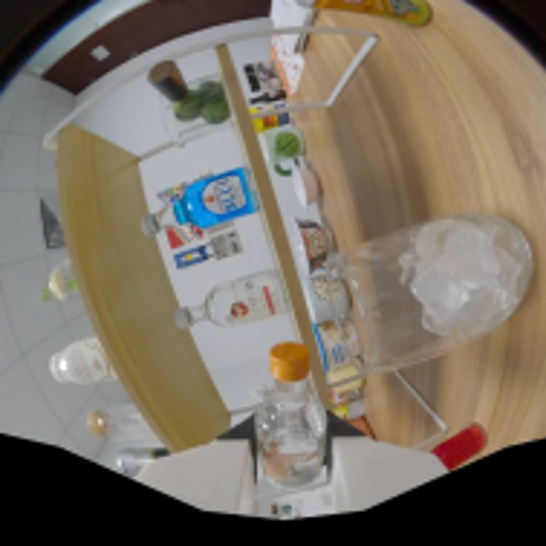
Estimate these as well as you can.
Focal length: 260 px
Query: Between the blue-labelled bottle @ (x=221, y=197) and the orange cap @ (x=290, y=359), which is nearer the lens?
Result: orange cap
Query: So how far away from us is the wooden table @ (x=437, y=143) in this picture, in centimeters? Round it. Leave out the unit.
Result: 16
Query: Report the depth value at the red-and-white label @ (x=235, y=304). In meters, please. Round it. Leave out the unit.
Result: 0.19
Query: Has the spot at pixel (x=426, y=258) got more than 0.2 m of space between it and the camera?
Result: No.
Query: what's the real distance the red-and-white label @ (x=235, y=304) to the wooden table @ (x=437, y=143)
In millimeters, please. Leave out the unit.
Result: 219
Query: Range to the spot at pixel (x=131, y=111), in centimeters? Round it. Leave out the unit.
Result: 172
